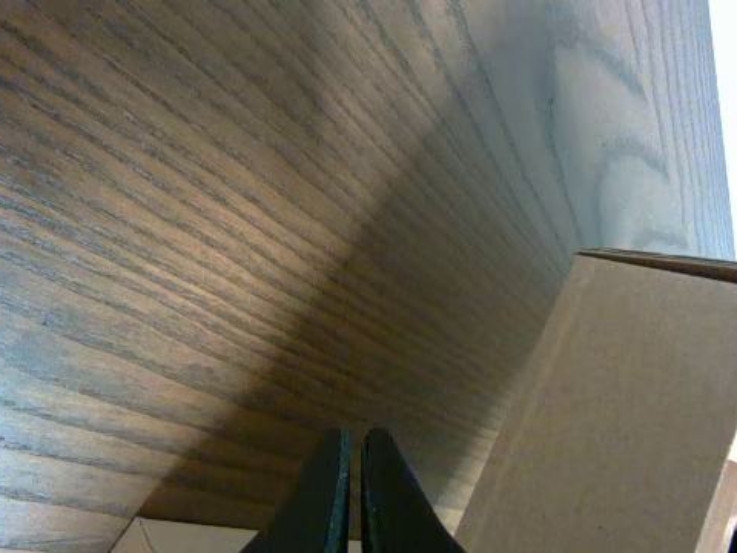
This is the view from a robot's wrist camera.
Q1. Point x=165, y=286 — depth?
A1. Roughly 132 millimetres.

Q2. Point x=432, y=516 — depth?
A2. Roughly 62 millimetres.

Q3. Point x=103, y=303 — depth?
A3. Roughly 123 millimetres.

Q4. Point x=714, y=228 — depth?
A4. Roughly 440 millimetres.

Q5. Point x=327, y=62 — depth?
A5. Roughly 137 millimetres.

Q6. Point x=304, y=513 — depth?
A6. Roughly 62 millimetres.

